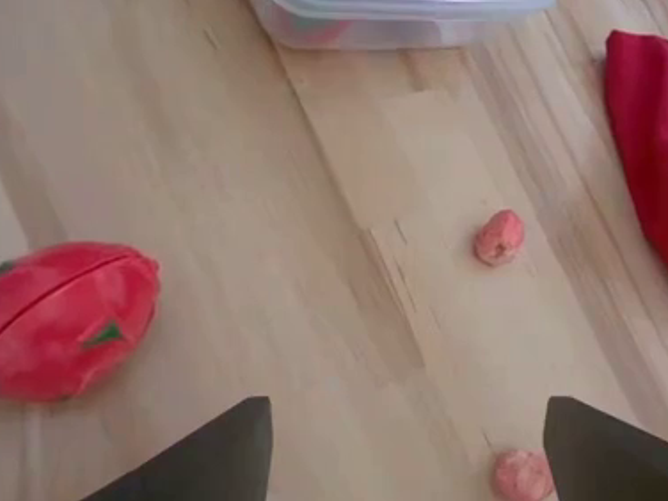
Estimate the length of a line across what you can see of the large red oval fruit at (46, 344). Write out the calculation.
True size ≈ 4.9 cm
Edge pixels: (45, 250), (48, 401)
Apparent size = √((48 − 45)² + (401 − 250)²) = 151 px
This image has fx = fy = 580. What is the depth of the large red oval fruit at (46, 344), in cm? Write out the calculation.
Distance = focal length × true size ÷ apparent size = 580 × 4.9 ÷ 151 = 18.8 cm
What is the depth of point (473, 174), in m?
0.32
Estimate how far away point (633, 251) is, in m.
0.36
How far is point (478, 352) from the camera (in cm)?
29.3
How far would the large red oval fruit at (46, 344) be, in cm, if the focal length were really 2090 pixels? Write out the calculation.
Distance = focal length × true size ÷ apparent size = 2090 × 4.9 ÷ 151 = 67.8 cm
